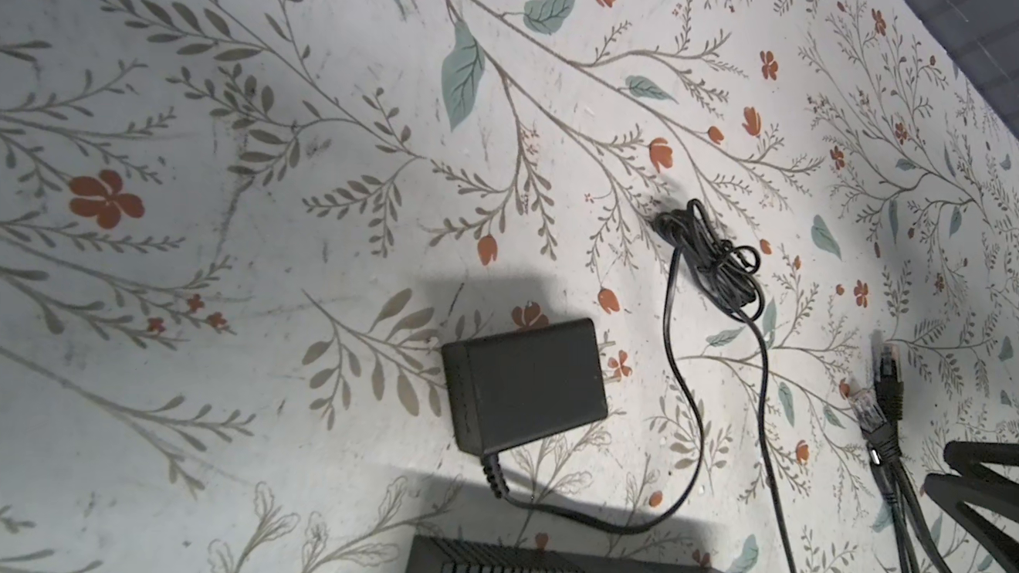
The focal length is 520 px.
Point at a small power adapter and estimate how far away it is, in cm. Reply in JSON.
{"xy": [525, 382], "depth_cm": 17.0}
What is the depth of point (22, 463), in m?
0.124
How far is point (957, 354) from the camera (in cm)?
38.9
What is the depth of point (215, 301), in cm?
14.7
